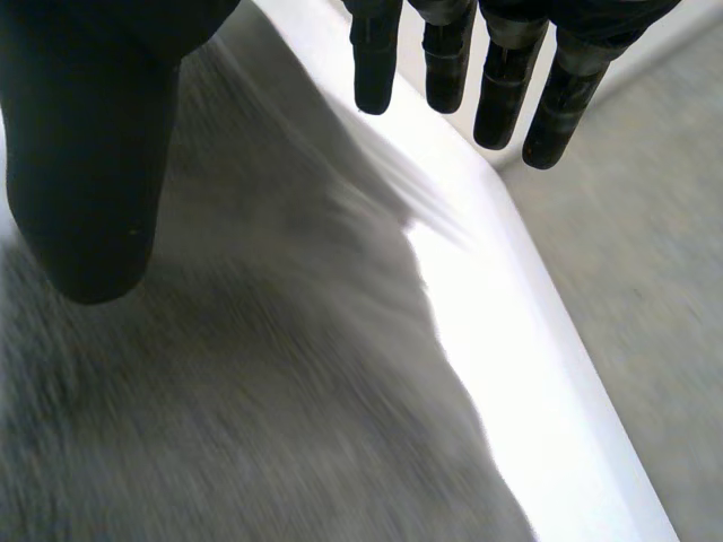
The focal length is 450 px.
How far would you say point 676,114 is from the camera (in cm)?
67.9

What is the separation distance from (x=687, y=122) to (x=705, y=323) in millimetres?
310

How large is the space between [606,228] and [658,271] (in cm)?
10.3

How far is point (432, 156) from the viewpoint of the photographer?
1.884 ft

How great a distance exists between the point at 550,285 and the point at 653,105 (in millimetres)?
334

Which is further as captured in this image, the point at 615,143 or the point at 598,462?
the point at 615,143

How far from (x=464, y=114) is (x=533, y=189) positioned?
18.5cm

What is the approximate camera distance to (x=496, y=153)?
2.932ft

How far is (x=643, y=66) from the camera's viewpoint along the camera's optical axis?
742 mm

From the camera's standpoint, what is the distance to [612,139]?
73.6 centimetres

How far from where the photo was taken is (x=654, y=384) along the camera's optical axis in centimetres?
58.5

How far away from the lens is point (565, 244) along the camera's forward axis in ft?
2.403

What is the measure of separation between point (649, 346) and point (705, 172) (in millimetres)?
262

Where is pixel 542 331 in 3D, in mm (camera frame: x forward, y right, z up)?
(557, 232, -81)

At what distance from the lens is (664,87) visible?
2.314 ft

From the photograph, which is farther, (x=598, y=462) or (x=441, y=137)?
(x=441, y=137)

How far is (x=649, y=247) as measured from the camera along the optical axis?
2.109 feet

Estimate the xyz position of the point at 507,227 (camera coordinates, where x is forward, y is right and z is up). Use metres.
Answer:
(0.696, 0.235, 0.062)

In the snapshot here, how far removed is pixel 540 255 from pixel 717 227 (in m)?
0.239

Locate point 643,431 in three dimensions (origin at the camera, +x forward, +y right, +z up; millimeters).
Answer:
(575, 373, -215)

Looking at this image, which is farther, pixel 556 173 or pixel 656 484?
pixel 556 173
